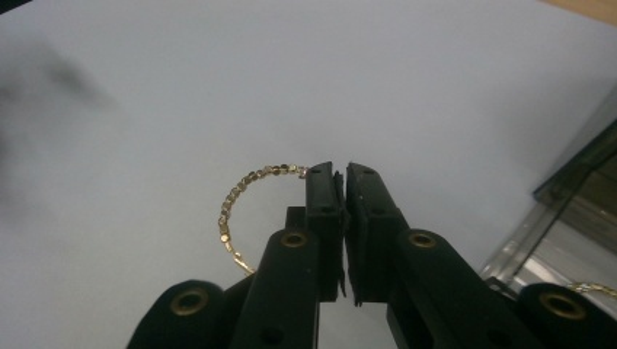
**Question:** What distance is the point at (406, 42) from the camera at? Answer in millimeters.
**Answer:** 267

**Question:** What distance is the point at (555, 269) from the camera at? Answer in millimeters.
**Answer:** 164

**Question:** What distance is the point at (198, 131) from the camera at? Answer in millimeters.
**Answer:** 236

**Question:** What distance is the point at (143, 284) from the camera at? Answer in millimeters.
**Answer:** 179

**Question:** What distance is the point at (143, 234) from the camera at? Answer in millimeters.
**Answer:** 195

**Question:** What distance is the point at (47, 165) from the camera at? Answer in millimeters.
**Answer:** 232

